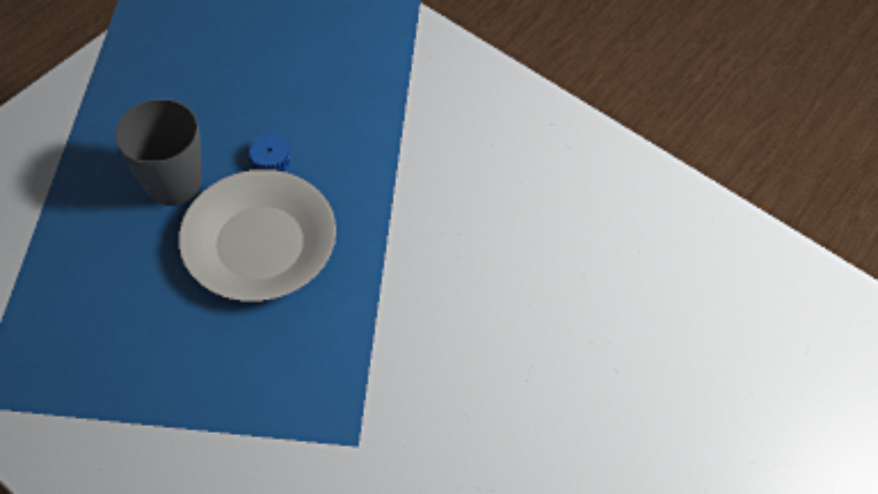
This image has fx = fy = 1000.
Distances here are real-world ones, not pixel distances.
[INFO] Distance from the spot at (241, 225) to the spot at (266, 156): 8.4 centimetres
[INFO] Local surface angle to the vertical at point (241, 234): 90°
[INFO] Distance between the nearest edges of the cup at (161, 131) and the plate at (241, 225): 1.3 centimetres
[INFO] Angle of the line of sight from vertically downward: 32°
